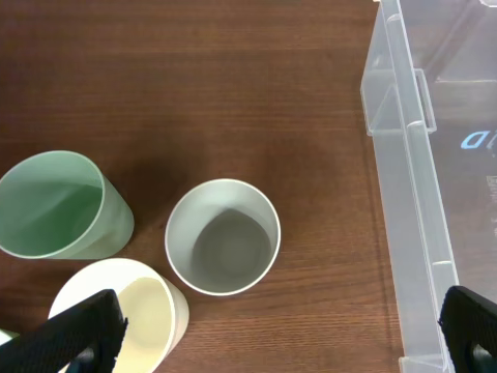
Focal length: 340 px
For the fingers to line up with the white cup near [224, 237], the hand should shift 5 centimeters left.
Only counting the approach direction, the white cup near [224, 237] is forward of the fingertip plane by 18 centimeters.
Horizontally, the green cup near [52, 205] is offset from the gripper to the left.
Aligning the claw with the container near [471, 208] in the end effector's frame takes 18 centimeters right and 9 centimeters down.
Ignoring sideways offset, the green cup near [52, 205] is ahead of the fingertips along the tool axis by 17 centimeters.
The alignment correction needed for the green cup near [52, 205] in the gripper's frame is 19 centimeters left and 6 centimeters down.
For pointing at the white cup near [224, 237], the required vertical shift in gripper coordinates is down.
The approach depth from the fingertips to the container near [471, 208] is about 21 centimeters.
